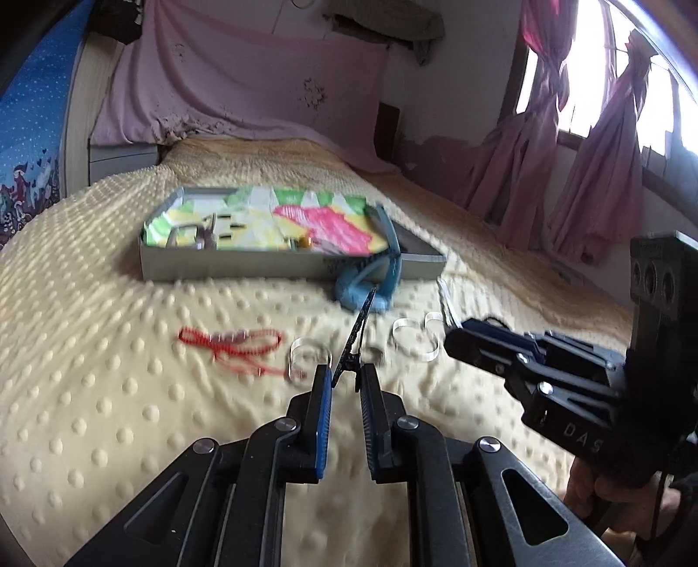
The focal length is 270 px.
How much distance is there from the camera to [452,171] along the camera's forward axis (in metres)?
1.268

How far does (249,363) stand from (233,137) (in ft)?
4.274

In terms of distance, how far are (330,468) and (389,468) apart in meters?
0.075

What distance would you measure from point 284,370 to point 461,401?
12.6cm

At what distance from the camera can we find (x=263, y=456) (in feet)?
0.204

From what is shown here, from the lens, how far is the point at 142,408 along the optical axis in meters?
0.110

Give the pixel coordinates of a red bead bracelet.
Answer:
(227, 340)

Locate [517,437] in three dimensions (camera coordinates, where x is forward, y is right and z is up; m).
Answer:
(0.160, 0.135, -0.105)

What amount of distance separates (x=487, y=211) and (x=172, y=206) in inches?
44.48

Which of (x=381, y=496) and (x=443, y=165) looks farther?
(x=443, y=165)

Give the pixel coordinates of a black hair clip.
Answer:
(359, 327)

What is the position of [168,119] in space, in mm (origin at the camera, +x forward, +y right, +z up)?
(847, -847, 884)

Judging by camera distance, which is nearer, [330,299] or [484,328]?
[484,328]

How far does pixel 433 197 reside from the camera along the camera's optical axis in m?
1.188

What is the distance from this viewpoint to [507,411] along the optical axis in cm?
17.7

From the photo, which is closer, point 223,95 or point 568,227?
point 568,227

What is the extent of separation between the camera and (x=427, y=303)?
0.284 meters

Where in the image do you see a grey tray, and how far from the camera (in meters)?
(244,261), 0.217 meters

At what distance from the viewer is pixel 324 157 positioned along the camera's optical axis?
1.114 m

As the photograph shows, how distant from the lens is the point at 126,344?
13.2cm
